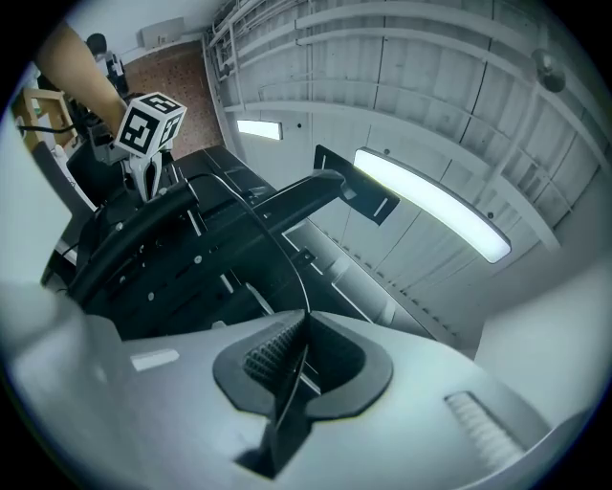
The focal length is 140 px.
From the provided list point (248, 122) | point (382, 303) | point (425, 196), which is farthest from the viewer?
point (248, 122)

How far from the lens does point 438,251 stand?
116.8 centimetres

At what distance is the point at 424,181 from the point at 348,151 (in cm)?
91.2

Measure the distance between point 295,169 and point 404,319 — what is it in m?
2.228

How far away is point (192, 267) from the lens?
0.166 meters

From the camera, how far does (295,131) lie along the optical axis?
5.246 ft

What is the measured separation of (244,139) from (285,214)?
3392mm

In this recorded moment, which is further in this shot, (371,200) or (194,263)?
(371,200)

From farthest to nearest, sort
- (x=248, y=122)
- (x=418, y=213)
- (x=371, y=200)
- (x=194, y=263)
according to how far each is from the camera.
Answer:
(x=248, y=122) → (x=418, y=213) → (x=371, y=200) → (x=194, y=263)

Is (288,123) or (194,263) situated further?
(288,123)

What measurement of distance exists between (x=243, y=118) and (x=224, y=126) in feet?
1.891

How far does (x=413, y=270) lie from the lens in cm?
153.8

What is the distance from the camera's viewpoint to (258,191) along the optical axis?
0.400 m

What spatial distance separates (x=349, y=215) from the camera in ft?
6.064

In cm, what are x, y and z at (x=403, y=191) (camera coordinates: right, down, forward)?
(60.3, -32.3, 79.9)

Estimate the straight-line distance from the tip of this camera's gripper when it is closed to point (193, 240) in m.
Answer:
0.190

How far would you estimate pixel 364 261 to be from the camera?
2163 mm

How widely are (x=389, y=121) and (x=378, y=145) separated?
332 mm

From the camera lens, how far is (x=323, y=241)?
0.355 metres

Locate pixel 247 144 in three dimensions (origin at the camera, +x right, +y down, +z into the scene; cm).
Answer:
(-128.8, -206.7, 255.4)

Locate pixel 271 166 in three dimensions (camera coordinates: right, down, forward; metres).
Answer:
(-0.699, -1.428, 2.467)

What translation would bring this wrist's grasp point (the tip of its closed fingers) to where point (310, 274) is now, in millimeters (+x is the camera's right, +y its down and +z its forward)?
(10, 11, 182)

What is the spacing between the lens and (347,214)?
1.859 meters

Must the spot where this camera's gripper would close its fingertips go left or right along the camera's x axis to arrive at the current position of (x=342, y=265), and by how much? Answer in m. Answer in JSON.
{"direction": "right", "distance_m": 0.087}

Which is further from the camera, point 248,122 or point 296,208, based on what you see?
point 248,122

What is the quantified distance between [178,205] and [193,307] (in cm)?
15.3

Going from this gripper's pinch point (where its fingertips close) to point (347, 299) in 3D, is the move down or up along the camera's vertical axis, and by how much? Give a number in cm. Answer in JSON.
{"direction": "down", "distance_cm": 6.3}
